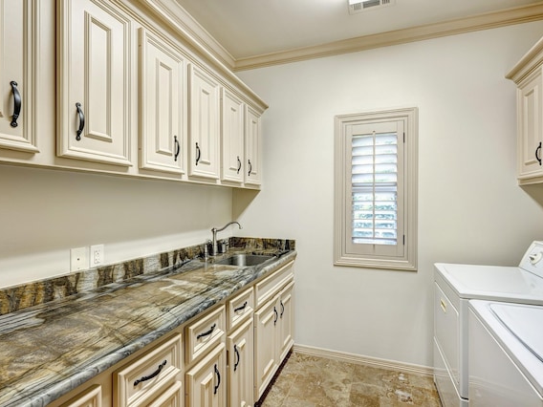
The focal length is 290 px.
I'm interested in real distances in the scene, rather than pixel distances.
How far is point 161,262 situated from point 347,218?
1530 millimetres

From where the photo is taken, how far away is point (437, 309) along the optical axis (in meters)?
2.04

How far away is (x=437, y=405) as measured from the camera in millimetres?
1918

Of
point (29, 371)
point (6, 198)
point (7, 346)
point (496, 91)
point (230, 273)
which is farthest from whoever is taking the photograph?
point (496, 91)

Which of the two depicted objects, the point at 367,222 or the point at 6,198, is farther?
the point at 367,222

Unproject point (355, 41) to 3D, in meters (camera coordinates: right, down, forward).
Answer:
(0.73, -1.40, 2.45)

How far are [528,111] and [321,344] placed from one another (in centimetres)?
242

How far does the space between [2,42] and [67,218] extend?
762 mm

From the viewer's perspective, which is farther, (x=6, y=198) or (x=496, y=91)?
(x=496, y=91)

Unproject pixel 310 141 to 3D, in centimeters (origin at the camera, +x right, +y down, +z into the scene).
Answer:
(36, -57, 264)

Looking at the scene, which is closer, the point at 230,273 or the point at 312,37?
the point at 230,273

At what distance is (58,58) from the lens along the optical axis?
105 centimetres

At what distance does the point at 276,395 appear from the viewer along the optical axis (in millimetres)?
2076

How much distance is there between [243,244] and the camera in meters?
2.85

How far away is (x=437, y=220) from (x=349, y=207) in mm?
699

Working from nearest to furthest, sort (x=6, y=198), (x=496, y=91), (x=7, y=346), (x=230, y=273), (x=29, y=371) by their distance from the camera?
(x=29, y=371) < (x=7, y=346) < (x=6, y=198) < (x=230, y=273) < (x=496, y=91)

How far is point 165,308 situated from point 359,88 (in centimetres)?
227

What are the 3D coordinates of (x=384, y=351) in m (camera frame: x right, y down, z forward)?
(0.97, 1.26, 2.39)

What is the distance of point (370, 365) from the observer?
2415 millimetres

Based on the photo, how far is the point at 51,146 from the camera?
104 cm

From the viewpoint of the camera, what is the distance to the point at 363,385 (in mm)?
2165

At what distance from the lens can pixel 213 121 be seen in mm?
1970

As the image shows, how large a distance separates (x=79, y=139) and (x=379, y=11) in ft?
7.13
